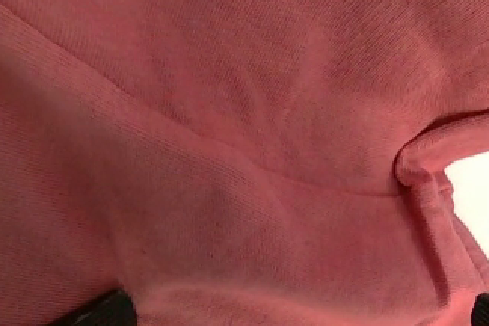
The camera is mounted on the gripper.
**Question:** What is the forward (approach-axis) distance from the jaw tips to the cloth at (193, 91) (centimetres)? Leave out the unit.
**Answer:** 3.1

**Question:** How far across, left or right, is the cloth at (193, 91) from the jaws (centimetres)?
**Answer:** left 2.4

